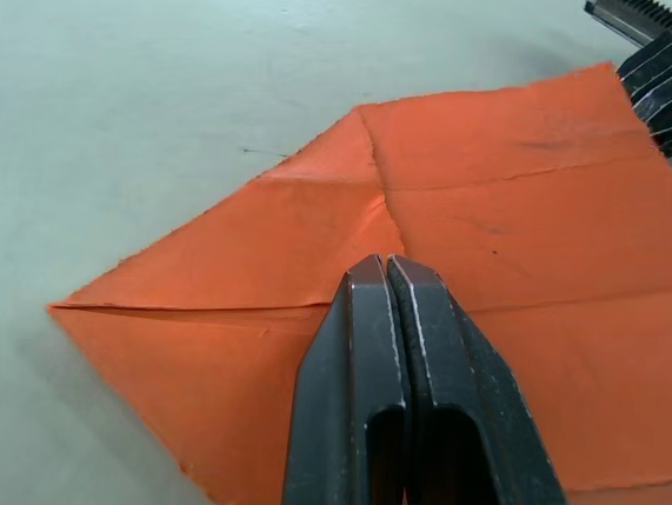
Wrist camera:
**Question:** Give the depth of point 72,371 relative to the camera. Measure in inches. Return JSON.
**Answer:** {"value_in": 3.7}

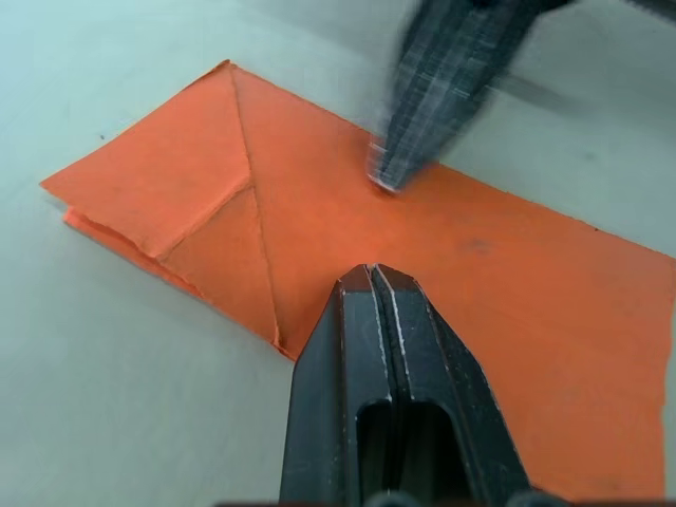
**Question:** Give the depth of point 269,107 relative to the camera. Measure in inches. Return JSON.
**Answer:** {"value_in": 4.8}

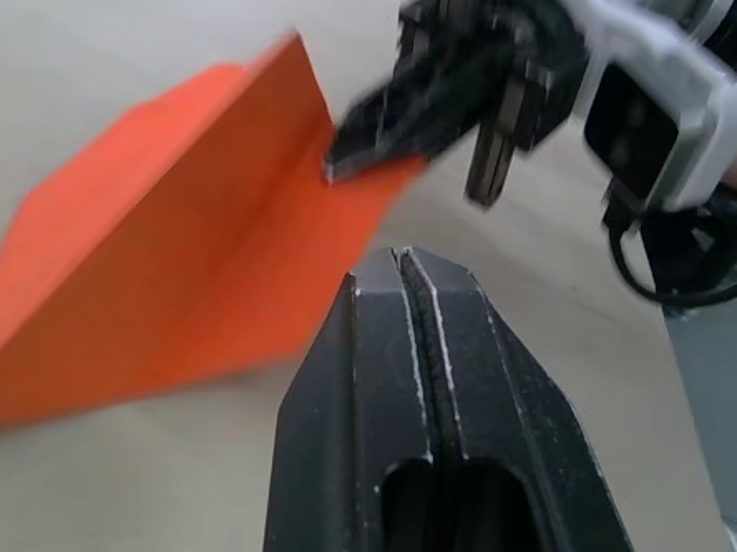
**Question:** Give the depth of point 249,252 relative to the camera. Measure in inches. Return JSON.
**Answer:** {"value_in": 7.8}

